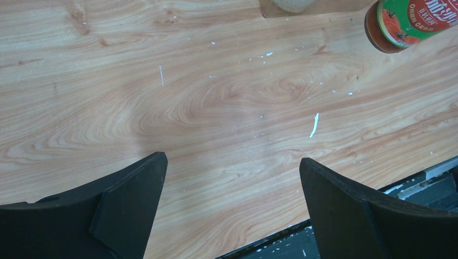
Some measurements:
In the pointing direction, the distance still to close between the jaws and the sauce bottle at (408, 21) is 11.7 cm.
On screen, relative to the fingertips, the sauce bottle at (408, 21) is higher.
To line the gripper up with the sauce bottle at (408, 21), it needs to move 14.5 cm to the right.
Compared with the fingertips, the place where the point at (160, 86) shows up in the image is higher.
